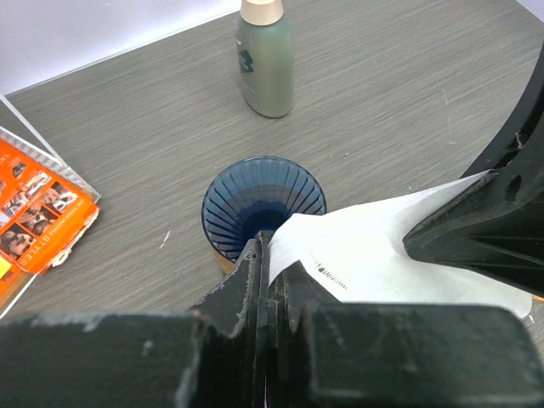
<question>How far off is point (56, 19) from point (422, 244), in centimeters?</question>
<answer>Best guess: 58.9 cm.</answer>
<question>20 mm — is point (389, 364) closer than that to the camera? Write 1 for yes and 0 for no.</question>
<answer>0</answer>
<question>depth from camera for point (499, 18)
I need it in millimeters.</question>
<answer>Around 593 mm.</answer>
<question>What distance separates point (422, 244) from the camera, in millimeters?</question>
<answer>That's 163 mm.</answer>
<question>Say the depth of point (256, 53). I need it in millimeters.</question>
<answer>422 mm from the camera.</answer>
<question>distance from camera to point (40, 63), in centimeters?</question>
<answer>Roughly 55.9 cm from the viewpoint.</answer>
